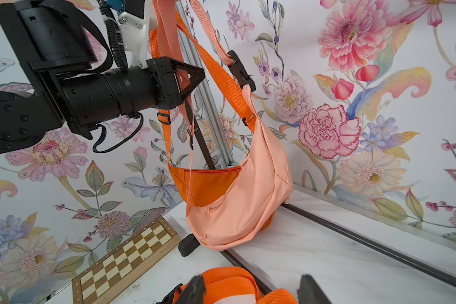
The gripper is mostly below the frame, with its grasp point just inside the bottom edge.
With respect to the fingers, the black strap at pixel (61, 6) is located on the left.
Only counting the approach direction, the black strap at pixel (61, 6) is forward of the fingertip plane by 7 in.
